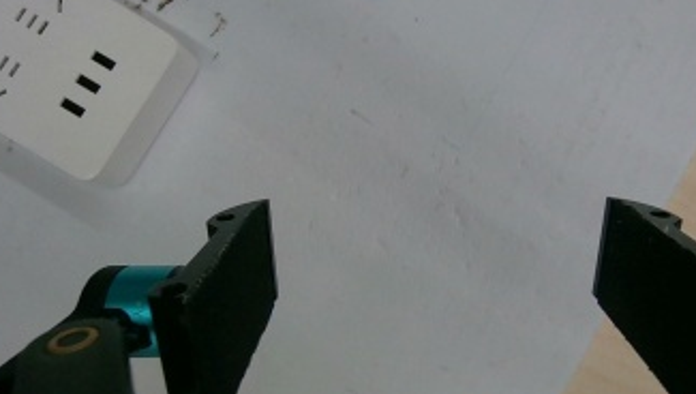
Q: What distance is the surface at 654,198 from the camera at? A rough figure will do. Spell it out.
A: two hundred fifty-five millimetres
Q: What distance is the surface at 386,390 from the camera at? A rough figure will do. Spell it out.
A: two hundred fifty-five millimetres
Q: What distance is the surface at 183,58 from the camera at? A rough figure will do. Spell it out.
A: two hundred fifty-one millimetres
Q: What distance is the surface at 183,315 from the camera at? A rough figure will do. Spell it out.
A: sixty-seven millimetres
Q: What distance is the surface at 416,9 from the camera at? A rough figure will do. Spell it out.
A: two hundred sixty-eight millimetres
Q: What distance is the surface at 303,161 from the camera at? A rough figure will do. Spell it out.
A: two hundred sixty-five millimetres
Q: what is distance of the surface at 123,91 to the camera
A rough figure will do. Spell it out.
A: two hundred forty-one millimetres
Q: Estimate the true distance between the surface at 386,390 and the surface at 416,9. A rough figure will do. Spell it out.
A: two hundred seventeen millimetres
